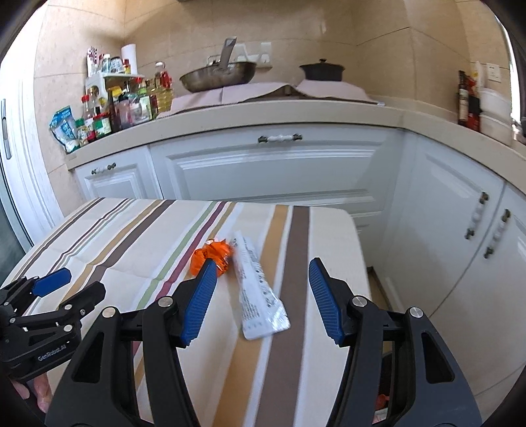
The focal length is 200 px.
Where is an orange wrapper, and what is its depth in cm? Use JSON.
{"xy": [218, 251], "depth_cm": 22.3}
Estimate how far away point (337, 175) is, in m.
0.590
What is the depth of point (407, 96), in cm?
53.3
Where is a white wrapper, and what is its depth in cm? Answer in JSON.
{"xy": [263, 312], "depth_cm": 17.0}
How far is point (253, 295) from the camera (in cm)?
18.0
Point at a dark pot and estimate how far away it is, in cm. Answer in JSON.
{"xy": [324, 71], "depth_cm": 62.7}
